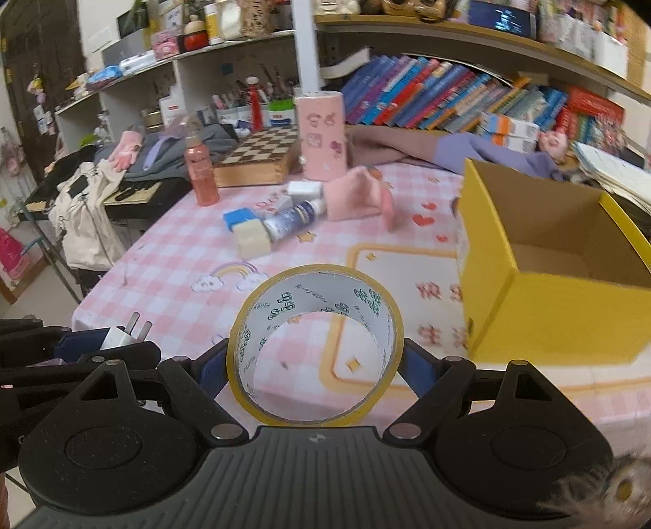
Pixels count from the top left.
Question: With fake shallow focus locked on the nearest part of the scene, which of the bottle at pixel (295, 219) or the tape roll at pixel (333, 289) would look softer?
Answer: the bottle

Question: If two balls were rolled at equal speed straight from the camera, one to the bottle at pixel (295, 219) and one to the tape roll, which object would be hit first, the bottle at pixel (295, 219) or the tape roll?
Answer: the tape roll

